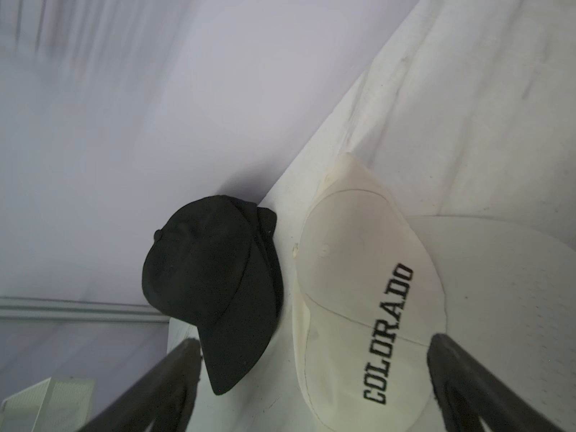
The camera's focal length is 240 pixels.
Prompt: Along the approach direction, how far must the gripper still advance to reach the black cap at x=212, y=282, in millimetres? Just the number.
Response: 170

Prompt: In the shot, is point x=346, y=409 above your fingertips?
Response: no

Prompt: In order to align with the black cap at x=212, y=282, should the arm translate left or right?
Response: left

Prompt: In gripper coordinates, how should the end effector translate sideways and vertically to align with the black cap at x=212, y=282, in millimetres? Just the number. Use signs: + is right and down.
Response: (-127, 122)

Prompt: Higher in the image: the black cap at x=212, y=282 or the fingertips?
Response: the black cap at x=212, y=282

